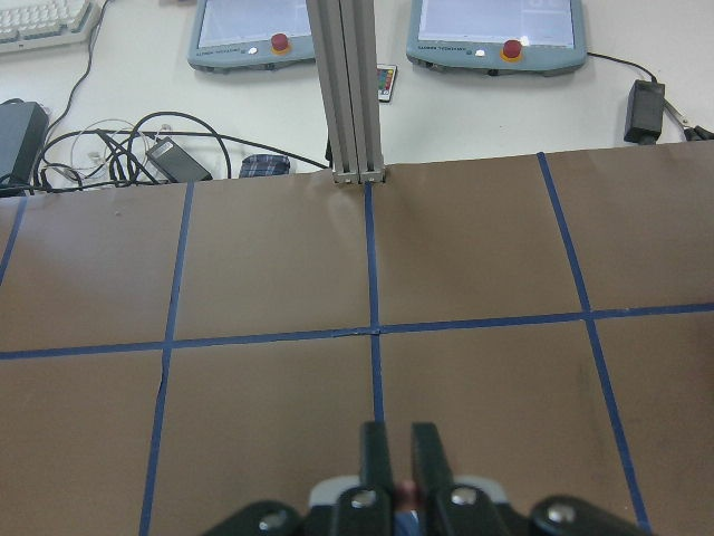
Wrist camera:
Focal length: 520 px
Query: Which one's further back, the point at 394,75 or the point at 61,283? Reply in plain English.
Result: Given the point at 394,75 and the point at 61,283, the farther one from the lens is the point at 394,75.
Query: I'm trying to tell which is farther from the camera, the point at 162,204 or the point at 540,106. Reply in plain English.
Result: Looking at the point at 162,204 and the point at 540,106, the one further back is the point at 540,106.
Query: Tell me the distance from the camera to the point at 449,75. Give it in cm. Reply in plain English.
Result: From the lens, the point at 449,75 is about 88.2cm away.
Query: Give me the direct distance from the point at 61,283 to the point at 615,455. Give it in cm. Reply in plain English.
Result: The Euclidean distance from the point at 61,283 to the point at 615,455 measures 67.6cm.
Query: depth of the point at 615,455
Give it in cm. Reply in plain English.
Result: The range from the camera to the point at 615,455 is 51.9cm.
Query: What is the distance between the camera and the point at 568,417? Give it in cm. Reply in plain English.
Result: The point at 568,417 appears at a camera distance of 54.0cm.
